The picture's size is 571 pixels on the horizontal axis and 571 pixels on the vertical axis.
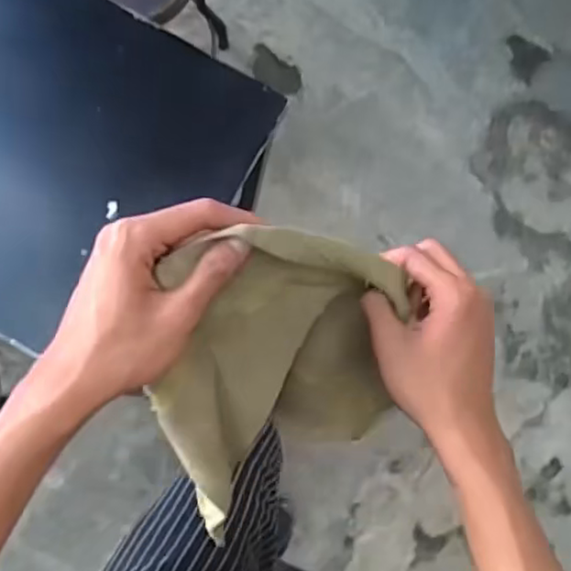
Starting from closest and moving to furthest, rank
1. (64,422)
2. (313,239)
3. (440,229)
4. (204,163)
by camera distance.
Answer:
(64,422)
(313,239)
(204,163)
(440,229)

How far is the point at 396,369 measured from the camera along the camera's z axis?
1.369 ft

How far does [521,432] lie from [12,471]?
4.159 ft

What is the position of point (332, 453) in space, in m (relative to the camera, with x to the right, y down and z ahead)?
(0.099, 0.357, 1.410)

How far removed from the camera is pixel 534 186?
4.833ft

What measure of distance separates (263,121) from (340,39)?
670mm

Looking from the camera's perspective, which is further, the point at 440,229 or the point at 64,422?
the point at 440,229

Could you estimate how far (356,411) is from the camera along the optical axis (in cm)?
57.0

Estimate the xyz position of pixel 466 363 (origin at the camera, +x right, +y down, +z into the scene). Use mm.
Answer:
(111, 48, 407)

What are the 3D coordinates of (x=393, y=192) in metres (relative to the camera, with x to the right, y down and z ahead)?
(0.242, -0.208, 1.474)

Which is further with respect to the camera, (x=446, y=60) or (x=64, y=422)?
(x=446, y=60)

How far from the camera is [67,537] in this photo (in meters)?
1.296

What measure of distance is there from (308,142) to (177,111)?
59.2cm

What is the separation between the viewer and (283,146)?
1516mm

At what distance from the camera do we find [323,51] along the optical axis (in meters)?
1.446

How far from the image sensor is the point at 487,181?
1491mm

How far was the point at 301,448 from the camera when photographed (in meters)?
1.411

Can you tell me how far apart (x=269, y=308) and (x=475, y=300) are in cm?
12.9

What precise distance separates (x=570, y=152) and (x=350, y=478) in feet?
2.833

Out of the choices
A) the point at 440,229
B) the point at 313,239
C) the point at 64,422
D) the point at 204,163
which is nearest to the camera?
the point at 64,422

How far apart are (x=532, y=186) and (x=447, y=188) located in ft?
0.627

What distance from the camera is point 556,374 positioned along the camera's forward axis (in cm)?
141.6

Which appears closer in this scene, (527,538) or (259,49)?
(527,538)
